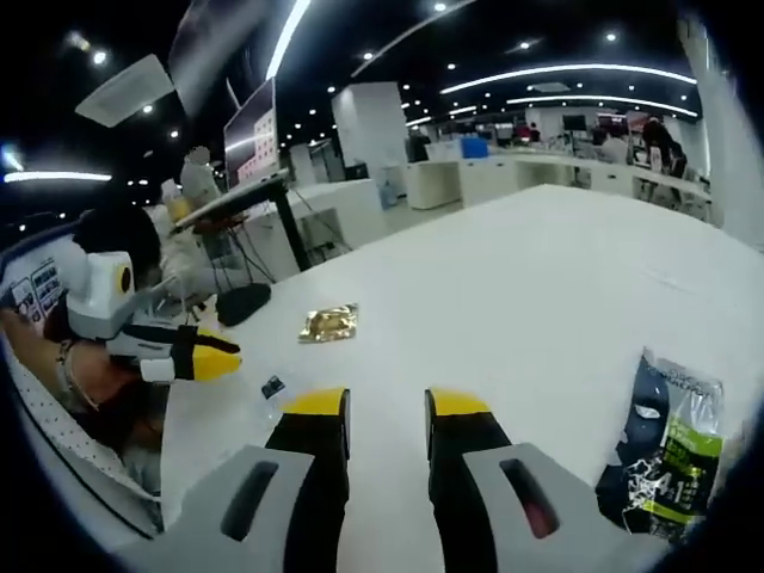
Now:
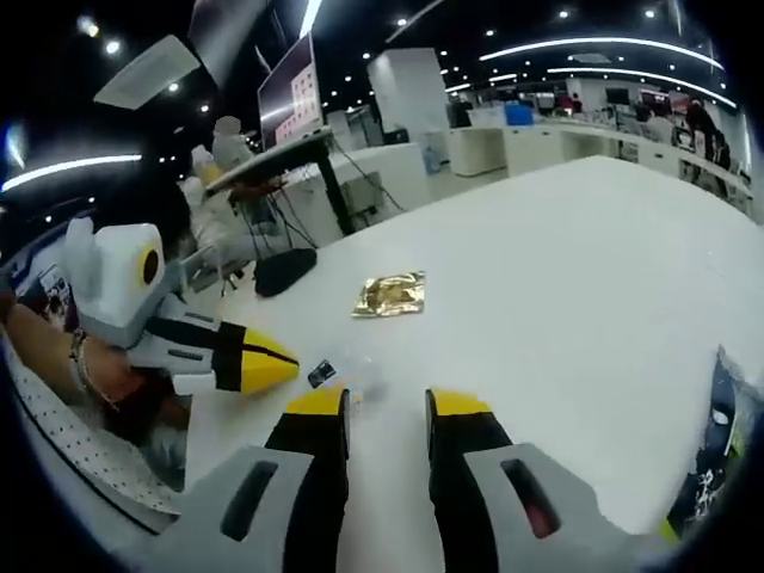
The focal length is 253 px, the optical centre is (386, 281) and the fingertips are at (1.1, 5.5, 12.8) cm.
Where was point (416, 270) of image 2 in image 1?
[351, 302]
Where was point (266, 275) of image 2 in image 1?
[227, 306]
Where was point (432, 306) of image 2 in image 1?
[366, 332]
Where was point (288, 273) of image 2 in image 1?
[248, 305]
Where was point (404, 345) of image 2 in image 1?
[343, 365]
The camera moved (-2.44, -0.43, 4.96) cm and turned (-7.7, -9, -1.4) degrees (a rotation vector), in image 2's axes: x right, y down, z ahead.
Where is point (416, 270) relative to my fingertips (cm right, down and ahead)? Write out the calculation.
Match in image 1: (351, 302)
Lens distortion: small
Without the rotation = (351, 302) rotated by (7.7, 9, 1.4) degrees = (391, 267)
Disparity in x = 391 - 416 = -25 px
Pixels from centre = 391 - 386 = 5 px
Depth = (focal length * move right - pixels from centre * move ahead) / disparity = (253 * (-2.44) - 5 * 4.96) / (-25) = (-617.32 - 24.8) / (-25) = -642.12 / (-25) = 25.7 cm
Right of the camera = (x - centre x) * depth / focal length = (416 - 386) * 25.7 / 253 = 3.0 cm
Down from the camera = (y - centre y) * depth / focal length = (270 - 281) * 25.7 / 253 = -1.1 cm
From the fingertips = (right, down, depth) - fingertips = (3.0, -1.1, 25.7) - (1.1, 5.5, 12.8) = (1.9, -6.6, 12.9) cm
Between the fingers? no
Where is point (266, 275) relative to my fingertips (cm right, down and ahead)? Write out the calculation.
Match in image 1: (227, 306)
Lens distortion: too large to triangulate
Depth by eye: about 31.3 cm
Right of the camera: about -16.1 cm
Down from the camera: about -0.9 cm
From the fingertips = (right, down, depth) - fingertips = (-16.1, -0.9, 31.3) - (1.1, 5.5, 12.8) = (-17.2, -6.4, 18.5) cm
Between the fingers? no
